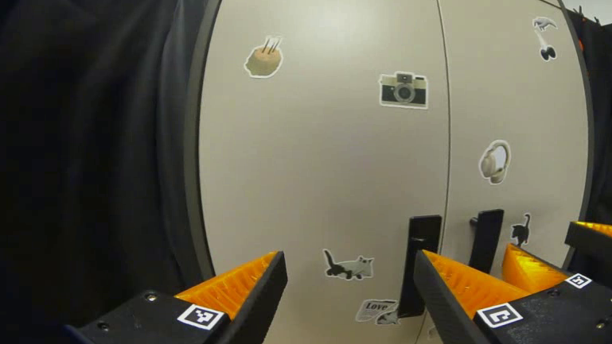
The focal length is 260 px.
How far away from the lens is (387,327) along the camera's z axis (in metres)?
0.253

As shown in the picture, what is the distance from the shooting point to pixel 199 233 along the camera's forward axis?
0.801ft

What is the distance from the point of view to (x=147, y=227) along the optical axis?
25.71 inches

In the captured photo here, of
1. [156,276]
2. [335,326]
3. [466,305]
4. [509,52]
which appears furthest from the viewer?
[156,276]

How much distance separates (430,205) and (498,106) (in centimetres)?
13.6

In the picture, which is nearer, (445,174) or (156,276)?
(445,174)

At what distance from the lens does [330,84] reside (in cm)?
21.7

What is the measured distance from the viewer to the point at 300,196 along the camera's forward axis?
0.235m

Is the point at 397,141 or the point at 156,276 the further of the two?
the point at 156,276

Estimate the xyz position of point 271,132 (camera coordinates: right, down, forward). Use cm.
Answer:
(-3.2, -4.0, 22.8)

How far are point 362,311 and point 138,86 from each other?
79.1 cm

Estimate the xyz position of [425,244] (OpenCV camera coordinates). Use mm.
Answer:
(99, 74, 195)

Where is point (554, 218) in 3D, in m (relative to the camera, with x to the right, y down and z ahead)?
(0.295, 0.081, 0.195)

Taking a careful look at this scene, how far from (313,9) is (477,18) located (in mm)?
181

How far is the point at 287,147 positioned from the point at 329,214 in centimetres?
8.1

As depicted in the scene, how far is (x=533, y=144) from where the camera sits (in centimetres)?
19.0

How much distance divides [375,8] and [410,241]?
0.258 m

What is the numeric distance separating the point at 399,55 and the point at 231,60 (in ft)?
0.539

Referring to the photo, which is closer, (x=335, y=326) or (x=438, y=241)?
(x=438, y=241)

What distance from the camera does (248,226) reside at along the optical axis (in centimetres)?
24.3

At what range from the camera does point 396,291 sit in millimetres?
241

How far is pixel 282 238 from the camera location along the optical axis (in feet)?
0.796

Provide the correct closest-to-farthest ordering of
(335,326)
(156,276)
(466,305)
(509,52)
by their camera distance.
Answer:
(466,305), (509,52), (335,326), (156,276)
